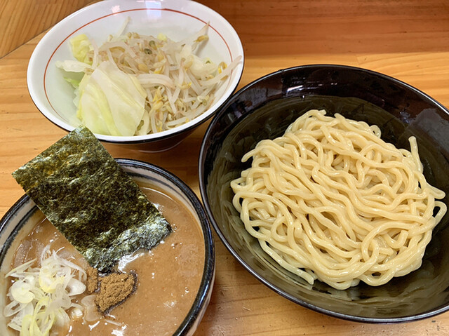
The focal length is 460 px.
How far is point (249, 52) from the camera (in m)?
0.510
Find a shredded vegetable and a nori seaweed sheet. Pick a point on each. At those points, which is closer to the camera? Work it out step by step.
Shredded vegetable: at (154, 80), depth ≈ 39.9 cm
Nori seaweed sheet: at (91, 199), depth ≈ 32.8 cm
Compare the depths: 32.8 < 39.9
Answer: nori seaweed sheet
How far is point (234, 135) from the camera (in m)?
0.370
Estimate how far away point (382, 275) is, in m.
0.321
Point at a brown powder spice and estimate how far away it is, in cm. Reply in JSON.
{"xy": [110, 287], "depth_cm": 30.5}
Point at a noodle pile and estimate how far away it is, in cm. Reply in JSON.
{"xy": [338, 203], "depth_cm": 34.7}
